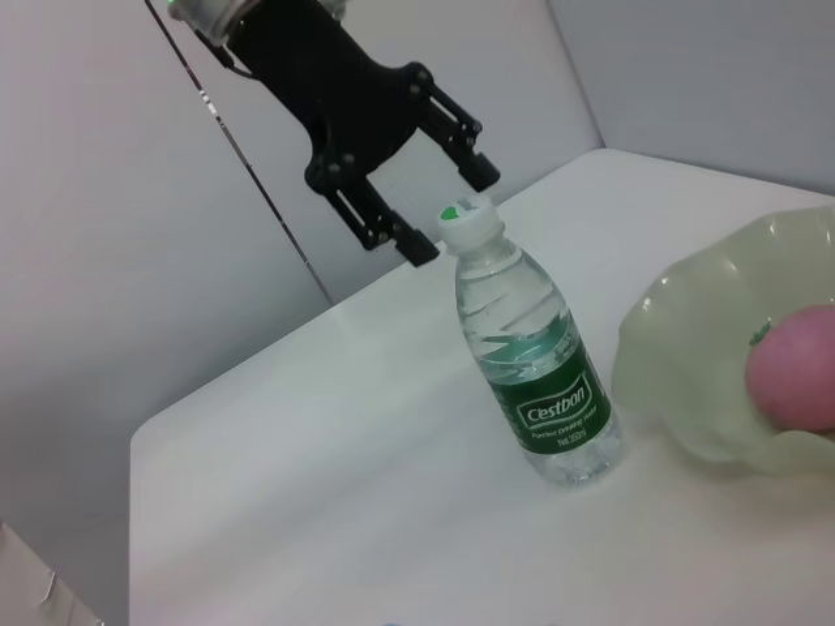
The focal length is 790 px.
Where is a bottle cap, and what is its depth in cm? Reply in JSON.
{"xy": [471, 222], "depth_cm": 39.8}
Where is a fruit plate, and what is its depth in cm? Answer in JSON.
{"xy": [688, 331], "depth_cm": 49.0}
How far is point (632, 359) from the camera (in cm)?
46.3
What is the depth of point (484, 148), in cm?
87.0
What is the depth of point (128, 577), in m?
0.598
